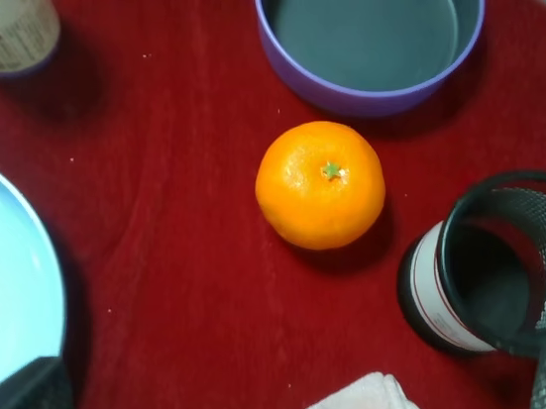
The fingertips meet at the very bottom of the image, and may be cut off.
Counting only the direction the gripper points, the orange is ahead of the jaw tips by 214 millimetres.
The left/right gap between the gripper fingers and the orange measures 16 millimetres to the right.
